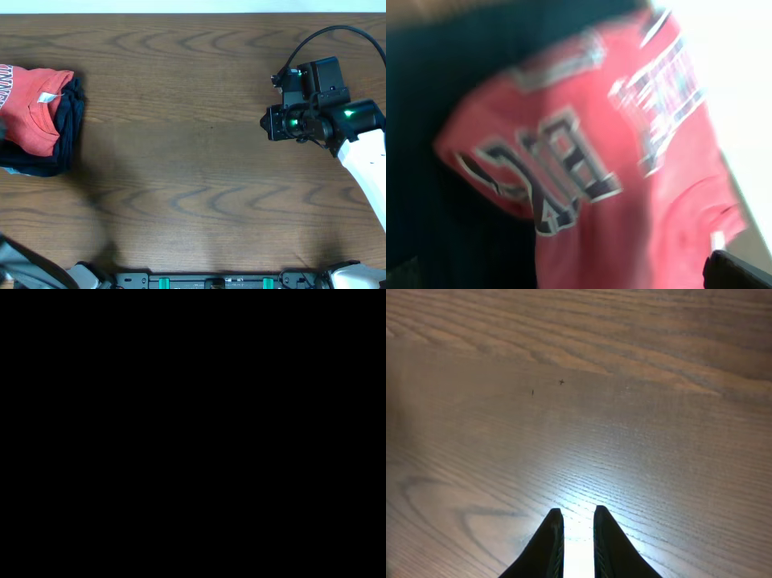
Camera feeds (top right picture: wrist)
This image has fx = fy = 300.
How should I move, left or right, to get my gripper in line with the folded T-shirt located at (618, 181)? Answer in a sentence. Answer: In the photo, the folded T-shirt located at (618, 181) is found to the right of the gripper.
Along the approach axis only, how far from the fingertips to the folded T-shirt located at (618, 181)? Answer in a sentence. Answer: The along-axis distance from the fingertips to the folded T-shirt located at (618, 181) works out to 0.046 m.
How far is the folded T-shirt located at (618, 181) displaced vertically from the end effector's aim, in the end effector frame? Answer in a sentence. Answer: In the eye-in-hand camera, the up/down gap between the gripper's aim and the folded T-shirt located at (618, 181) is 0.006 m up.
